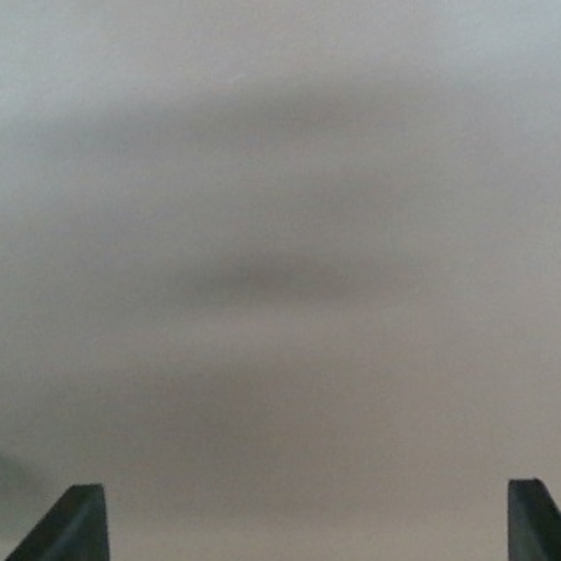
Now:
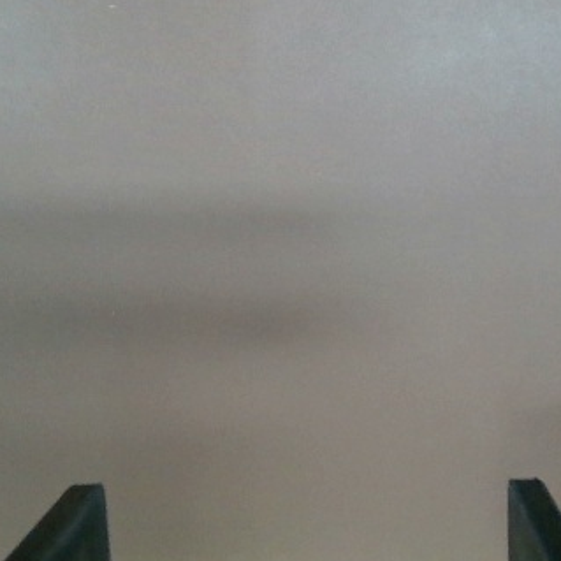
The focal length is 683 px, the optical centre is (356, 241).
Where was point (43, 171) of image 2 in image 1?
[168, 307]
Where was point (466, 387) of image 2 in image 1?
out of view
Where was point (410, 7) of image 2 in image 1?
out of view
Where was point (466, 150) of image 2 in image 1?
out of view
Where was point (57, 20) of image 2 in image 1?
[161, 108]
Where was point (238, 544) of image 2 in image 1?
out of view
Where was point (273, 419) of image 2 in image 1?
out of view
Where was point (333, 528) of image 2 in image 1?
out of view
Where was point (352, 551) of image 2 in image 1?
out of view
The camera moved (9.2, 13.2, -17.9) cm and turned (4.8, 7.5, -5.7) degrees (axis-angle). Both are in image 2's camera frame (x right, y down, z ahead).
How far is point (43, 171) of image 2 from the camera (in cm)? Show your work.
Same point in image 1: (168, 307)
Lens distortion: small
Corrected for the turn = (168, 307) rotated by (-4.8, -7.5, 5.7) degrees = (56, 345)
Shift in y = 345 - 171 = 174 px
Pixels from centre = 345 - 241 = 104 px
Depth = (focal length × move down - pixels from centre × move ahead) / shift = (683 × 13.2 - 104 × (-17.9)) / 174 = (9015.6 - (-1861.6)) / 174 = 10877.2 / 174 = 62.5 cm
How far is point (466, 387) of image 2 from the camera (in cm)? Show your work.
Same point in image 1: out of view, so can't triangulate
Estimated depth ≈ 64.5 cm
